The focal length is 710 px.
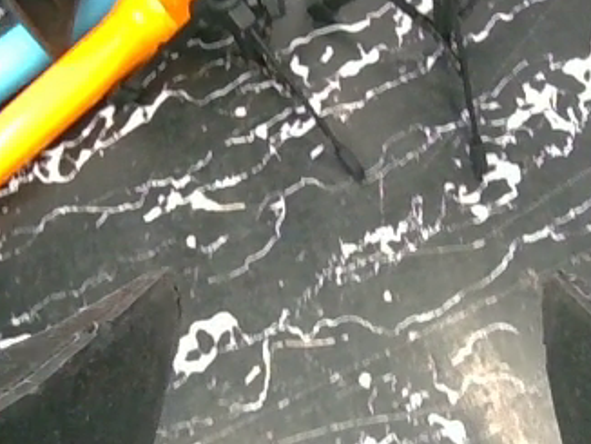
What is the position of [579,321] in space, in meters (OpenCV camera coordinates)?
(0.049, 0.017, 0.120)

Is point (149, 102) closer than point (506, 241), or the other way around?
point (506, 241)

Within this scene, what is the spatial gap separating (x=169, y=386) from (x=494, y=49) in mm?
287

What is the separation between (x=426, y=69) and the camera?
45.0cm

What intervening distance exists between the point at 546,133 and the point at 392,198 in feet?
0.335

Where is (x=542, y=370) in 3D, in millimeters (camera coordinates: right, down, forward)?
(135, 81, 380)

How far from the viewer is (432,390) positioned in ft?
1.282

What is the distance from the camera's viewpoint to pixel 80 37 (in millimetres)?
484

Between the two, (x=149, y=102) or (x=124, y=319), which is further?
(x=149, y=102)

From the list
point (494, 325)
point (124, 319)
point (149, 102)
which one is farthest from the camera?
point (149, 102)

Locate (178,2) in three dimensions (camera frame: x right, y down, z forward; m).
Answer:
(-0.075, -0.142, 0.463)

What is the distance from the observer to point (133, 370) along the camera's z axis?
0.125 meters

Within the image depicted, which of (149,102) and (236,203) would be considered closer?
(236,203)

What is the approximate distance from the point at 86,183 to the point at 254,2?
161 millimetres

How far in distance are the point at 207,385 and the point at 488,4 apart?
298mm

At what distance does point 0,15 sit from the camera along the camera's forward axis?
536 mm

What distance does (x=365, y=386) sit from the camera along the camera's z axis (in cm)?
40.0

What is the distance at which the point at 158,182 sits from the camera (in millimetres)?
466

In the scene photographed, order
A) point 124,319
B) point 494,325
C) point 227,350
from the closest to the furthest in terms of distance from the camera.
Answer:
point 124,319 < point 494,325 < point 227,350

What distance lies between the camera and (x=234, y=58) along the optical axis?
1.582 ft

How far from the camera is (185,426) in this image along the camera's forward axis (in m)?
0.415

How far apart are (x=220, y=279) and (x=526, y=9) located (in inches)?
10.28

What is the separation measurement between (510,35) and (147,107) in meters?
0.244
